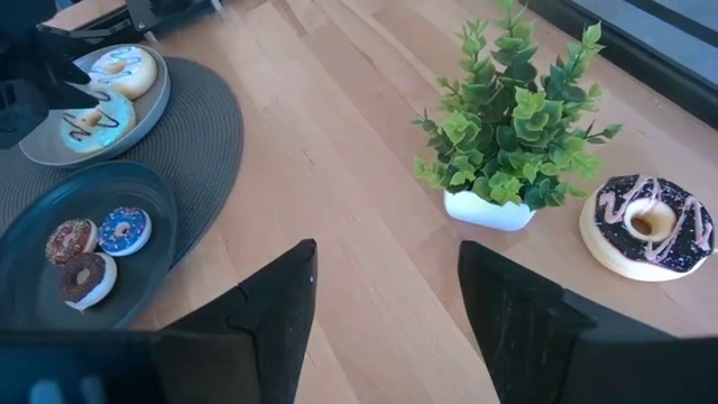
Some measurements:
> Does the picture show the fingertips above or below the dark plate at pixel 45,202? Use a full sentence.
In the picture, the fingertips are below the dark plate at pixel 45,202.
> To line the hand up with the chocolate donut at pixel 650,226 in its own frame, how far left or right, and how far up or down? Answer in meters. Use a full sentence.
Move the gripper 0.204 m to the right and 0.055 m down.
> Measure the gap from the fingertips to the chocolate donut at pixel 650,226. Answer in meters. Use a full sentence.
Right now, the chocolate donut at pixel 650,226 is 0.258 m from the gripper tips.
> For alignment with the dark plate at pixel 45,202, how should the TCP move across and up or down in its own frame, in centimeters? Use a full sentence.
The gripper should go 33.2 cm to the left and 7.6 cm down.
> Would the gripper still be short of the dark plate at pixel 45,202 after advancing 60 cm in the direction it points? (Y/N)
N
